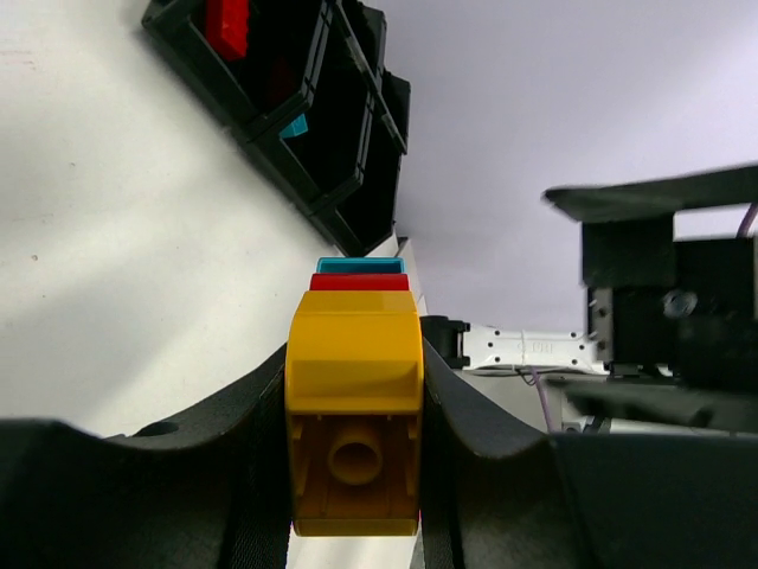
Input: How long do you think the yellow lego brick seen at column 353, row 370 is? Round it.
Output: roughly 2 inches
Input: Tell which is farther away: the black divided tray or the yellow lego brick seen at column 353, row 370.
Output: the black divided tray
Input: Confirm or deny: the yellow lego brick seen at column 353, row 370 is wider than 2 inches. (yes/no)
Output: no
Input: Measure how far the yellow lego brick seen at column 353, row 370 and the black divided tray seen at column 312, row 64 are from each other. Round it.
Output: roughly 16 inches
